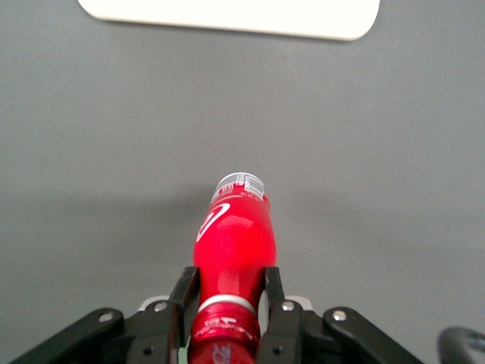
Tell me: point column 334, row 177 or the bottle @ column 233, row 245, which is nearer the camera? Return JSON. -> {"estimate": "bottle @ column 233, row 245"}
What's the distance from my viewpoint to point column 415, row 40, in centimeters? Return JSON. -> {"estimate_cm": 38.8}
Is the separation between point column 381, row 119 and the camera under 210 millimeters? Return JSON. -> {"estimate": false}
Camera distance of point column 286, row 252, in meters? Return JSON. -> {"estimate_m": 0.458}
